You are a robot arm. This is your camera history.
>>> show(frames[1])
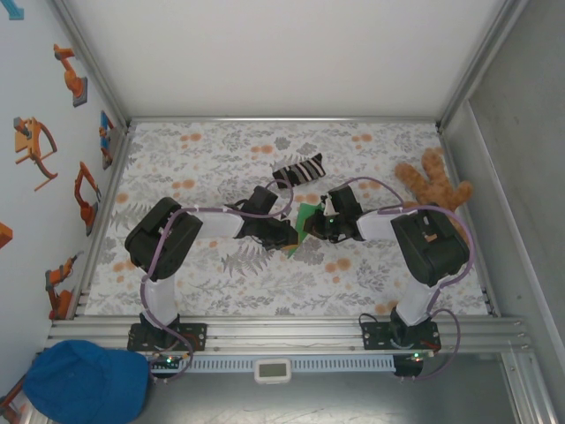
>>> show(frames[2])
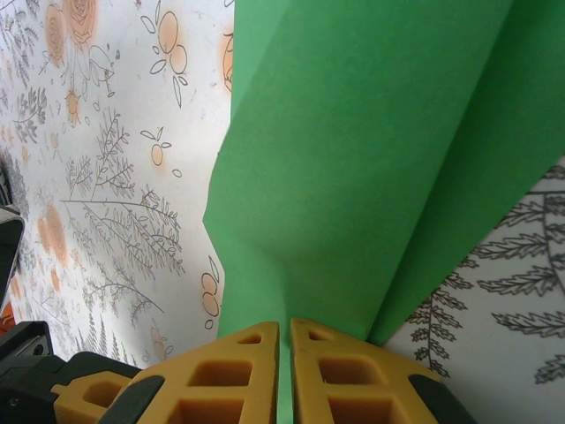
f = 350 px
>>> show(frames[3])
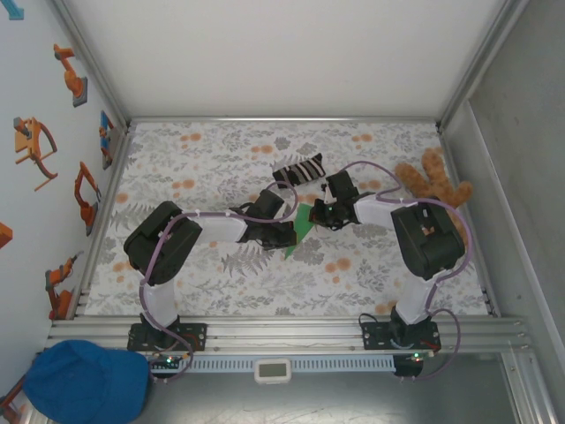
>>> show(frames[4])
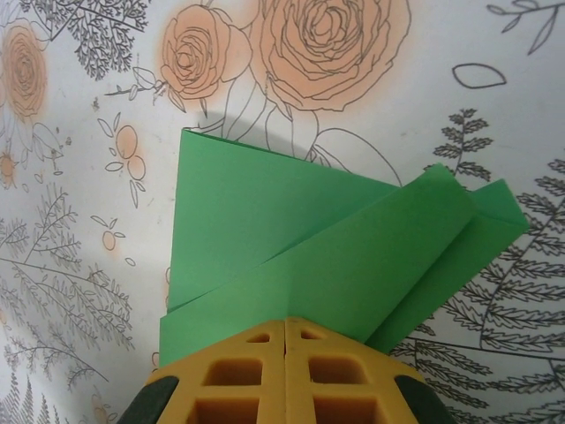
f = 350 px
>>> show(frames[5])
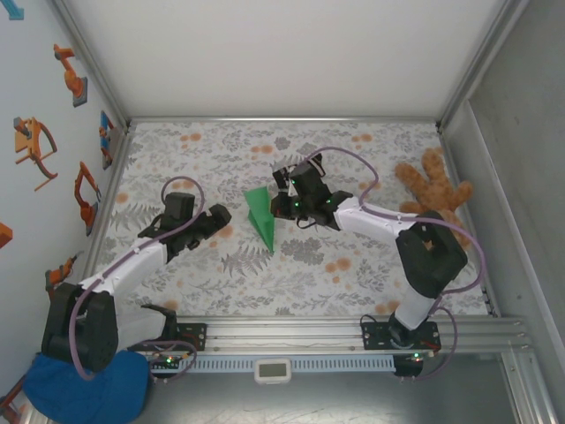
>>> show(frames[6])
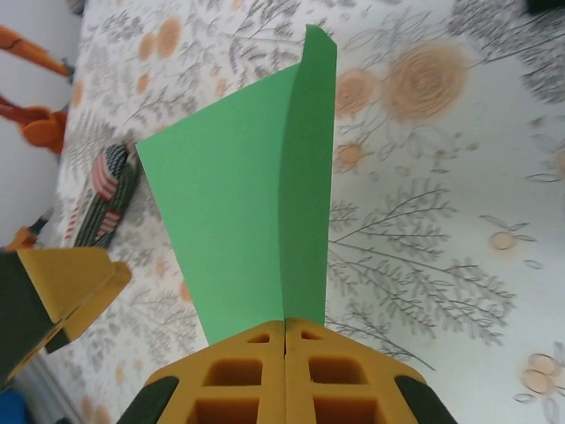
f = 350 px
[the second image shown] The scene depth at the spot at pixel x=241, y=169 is 10 centimetres.
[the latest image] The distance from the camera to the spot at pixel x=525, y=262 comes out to 15 centimetres.
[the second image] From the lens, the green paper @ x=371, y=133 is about 7 centimetres away.
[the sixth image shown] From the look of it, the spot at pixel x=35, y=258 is 15 centimetres from the camera.
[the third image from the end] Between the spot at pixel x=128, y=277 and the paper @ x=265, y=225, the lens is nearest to the paper @ x=265, y=225.
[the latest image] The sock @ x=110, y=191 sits 34 centimetres from the camera.
